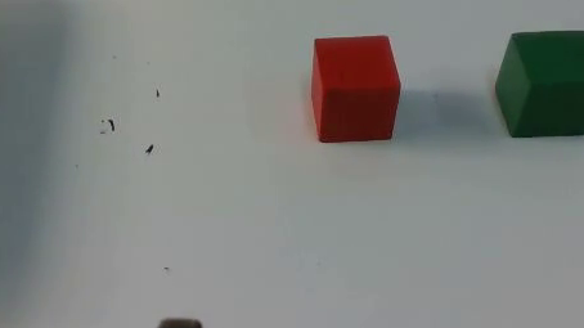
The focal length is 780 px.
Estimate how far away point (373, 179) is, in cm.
49.2
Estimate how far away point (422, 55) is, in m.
0.567
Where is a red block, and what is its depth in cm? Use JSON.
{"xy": [355, 80], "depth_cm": 48.2}
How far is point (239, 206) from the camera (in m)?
0.480
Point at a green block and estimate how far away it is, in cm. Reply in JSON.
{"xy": [552, 80], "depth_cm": 47.7}
